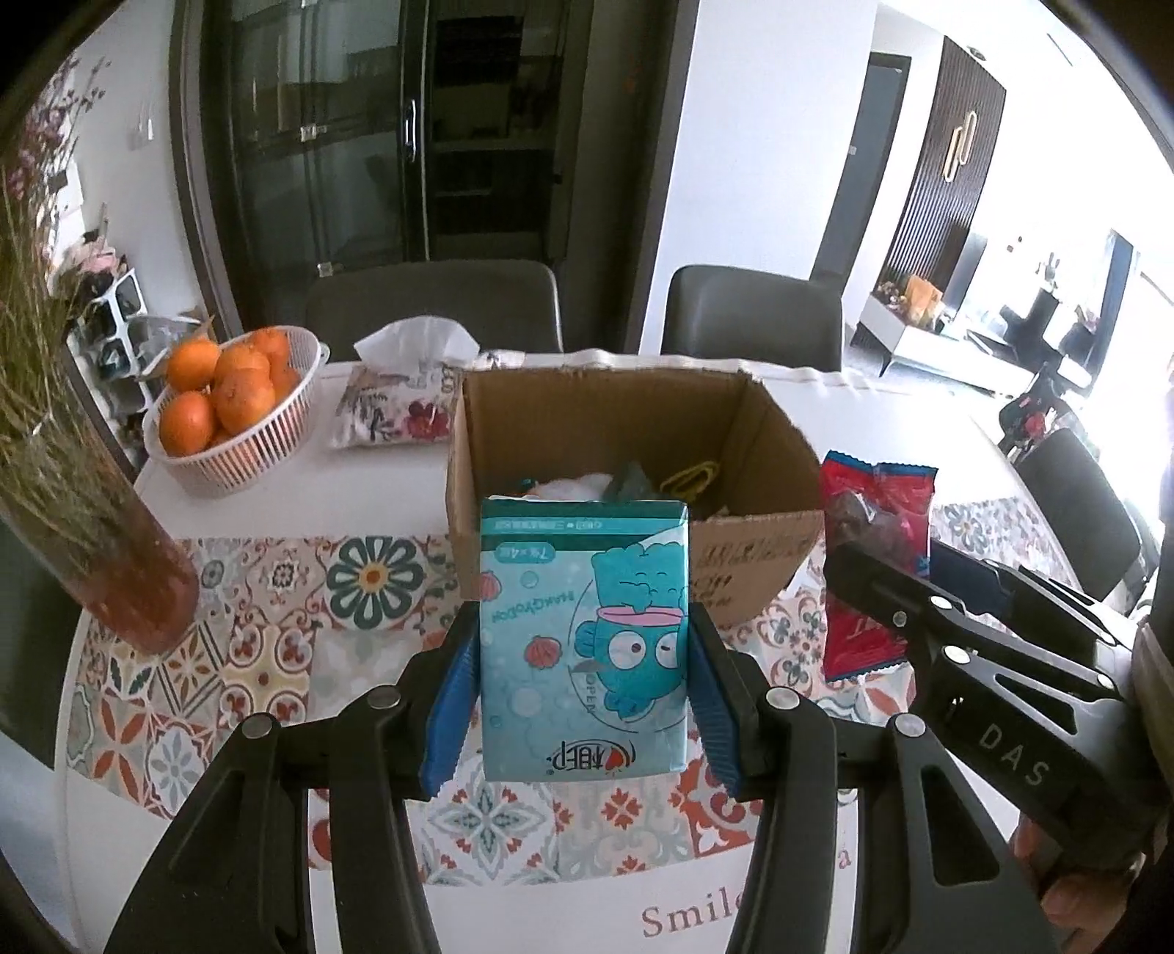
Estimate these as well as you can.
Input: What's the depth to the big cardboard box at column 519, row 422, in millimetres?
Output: 345 mm
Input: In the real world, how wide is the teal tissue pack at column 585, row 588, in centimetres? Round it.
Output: 5 cm
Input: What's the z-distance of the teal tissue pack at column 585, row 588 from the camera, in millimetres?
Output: 104 mm
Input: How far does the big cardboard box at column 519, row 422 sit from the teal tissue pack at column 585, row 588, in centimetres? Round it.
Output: 26 cm
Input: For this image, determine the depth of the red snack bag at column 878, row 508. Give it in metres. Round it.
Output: 0.13 m
